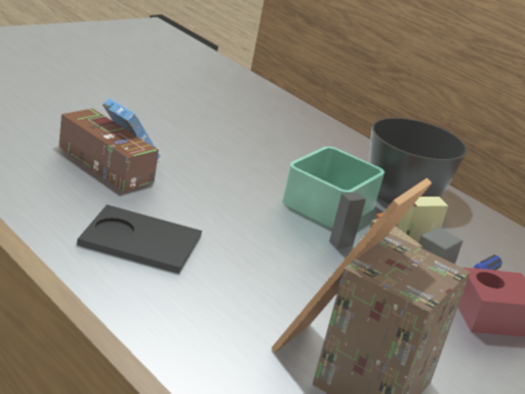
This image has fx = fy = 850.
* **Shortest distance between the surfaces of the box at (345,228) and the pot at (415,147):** 124 millimetres
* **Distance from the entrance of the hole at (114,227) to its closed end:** 5 millimetres
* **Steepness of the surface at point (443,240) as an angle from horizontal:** 1°
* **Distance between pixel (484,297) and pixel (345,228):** 190 millimetres
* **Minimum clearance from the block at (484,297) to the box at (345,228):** 137 millimetres
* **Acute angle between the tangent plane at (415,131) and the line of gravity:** 9°
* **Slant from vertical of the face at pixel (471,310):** 0°
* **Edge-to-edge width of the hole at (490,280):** 33 millimetres
